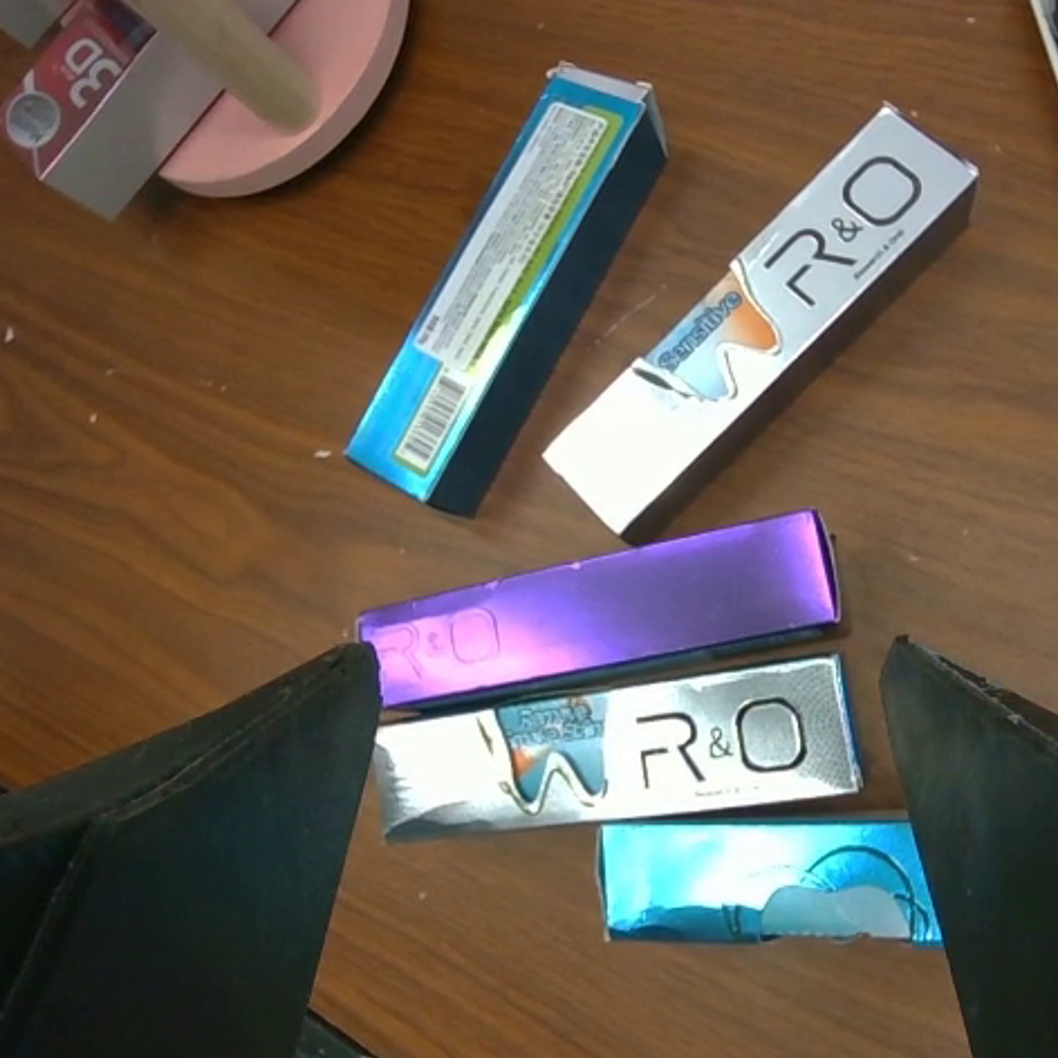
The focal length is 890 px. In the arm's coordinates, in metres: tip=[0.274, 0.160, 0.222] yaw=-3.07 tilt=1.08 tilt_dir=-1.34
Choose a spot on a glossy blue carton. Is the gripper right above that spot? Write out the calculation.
Glossy blue carton: pixel (462, 386)
Going straight down, the gripper lands at: (774, 687)
Gap right in the picture: about -0.124 m
Gap up in the picture: about 0.123 m
Picture right, in the arm's axes = (cos(yaw), sin(yaw)) = (cos(-3.07), sin(-3.07)) = (-0.997, -0.072)
Picture up, in the arm's axes = (-sin(yaw), cos(yaw)) = (0.072, -0.997)
Move = gap right * picture right + gap up * picture up = -0.124 * (-0.997, -0.072) + 0.123 * (0.072, -0.997) = (0.132, -0.114) m
New position = tip + move = (0.274, 0.160) + (0.132, -0.114) = (0.406, 0.046) m
Length of the move = sqrt(0.132^2 + (-0.114)^2) = 0.174 m
Lined up (within 0.02 m)? 0.174 >= 0.02, so no
